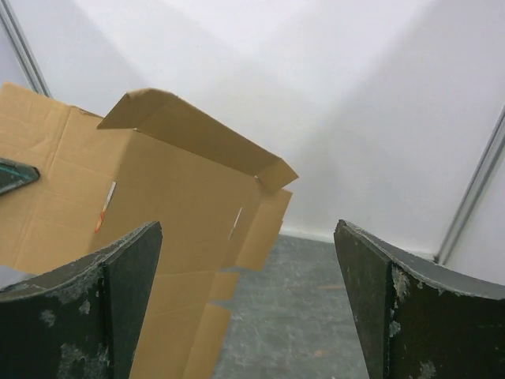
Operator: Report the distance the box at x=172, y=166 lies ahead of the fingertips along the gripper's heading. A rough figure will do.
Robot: 18 cm
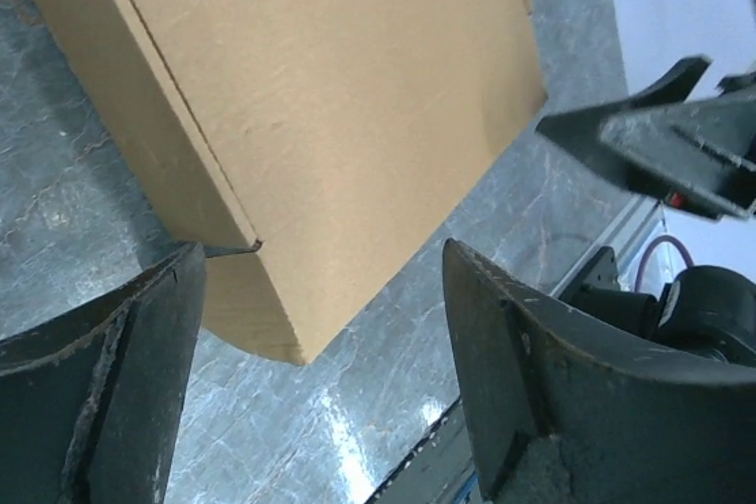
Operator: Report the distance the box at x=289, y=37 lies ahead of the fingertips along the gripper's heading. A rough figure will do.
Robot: 9 cm
